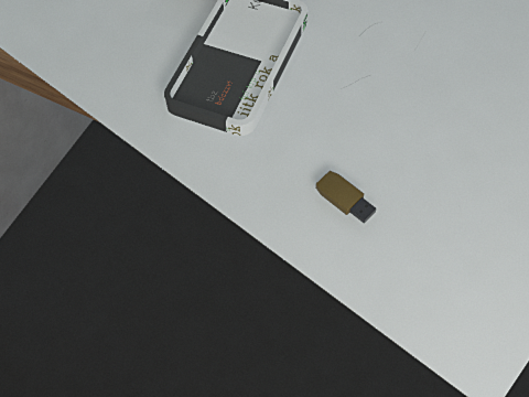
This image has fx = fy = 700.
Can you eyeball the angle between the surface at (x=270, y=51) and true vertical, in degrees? About 90 deg.
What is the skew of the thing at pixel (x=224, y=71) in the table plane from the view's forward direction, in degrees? About 23 deg.
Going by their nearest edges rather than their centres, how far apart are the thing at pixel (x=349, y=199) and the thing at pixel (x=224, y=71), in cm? About 6.2 centimeters.
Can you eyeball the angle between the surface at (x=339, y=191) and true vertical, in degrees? About 90 deg.
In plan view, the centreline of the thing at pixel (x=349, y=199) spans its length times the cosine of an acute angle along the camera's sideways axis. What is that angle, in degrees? About 44 deg.
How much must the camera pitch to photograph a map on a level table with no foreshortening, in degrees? About 30 deg.
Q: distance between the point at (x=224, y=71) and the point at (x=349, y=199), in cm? About 13.6 centimeters.
